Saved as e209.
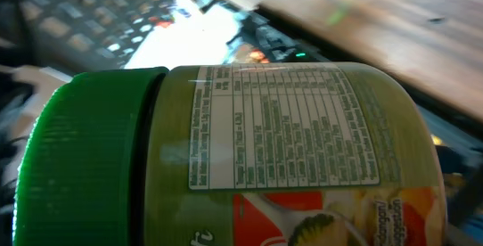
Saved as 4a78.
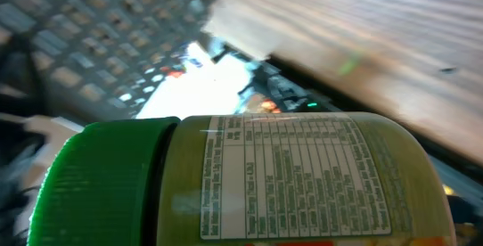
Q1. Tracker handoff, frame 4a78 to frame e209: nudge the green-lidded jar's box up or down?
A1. up

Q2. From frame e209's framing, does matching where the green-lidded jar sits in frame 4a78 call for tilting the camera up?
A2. yes

